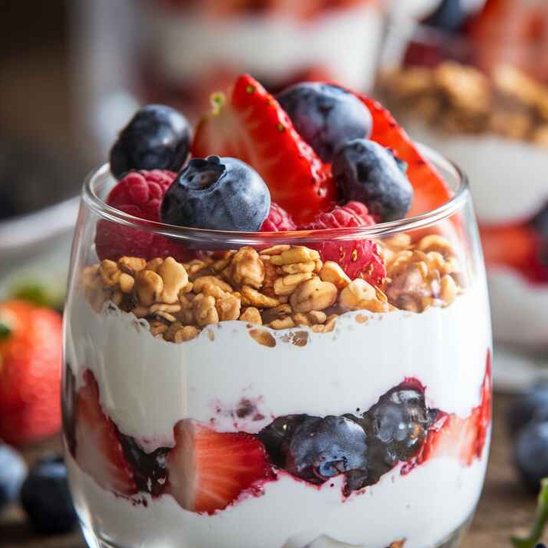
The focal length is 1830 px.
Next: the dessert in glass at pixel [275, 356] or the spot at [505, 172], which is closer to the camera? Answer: dessert in glass at pixel [275, 356]
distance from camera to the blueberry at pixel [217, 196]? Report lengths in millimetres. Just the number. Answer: 323
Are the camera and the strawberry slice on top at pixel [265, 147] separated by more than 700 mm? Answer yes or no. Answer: No.
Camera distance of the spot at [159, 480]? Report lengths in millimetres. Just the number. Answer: 335
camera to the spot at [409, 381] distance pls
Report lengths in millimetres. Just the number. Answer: 332
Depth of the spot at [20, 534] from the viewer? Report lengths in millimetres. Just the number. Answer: 400
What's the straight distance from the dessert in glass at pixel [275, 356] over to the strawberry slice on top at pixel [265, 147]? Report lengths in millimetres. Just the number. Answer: 42
